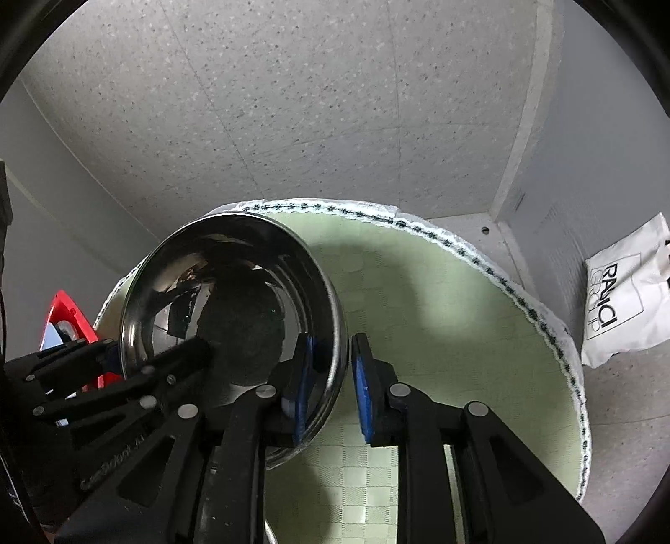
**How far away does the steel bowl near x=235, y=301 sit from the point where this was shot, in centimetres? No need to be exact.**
17 centimetres

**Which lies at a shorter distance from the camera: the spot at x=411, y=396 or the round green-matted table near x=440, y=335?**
the spot at x=411, y=396

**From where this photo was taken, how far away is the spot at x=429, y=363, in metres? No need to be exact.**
0.16 metres

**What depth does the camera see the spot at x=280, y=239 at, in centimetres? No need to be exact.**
15 centimetres

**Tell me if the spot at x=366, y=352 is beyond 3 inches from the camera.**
yes

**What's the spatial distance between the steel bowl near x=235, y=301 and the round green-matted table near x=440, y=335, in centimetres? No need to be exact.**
14 centimetres

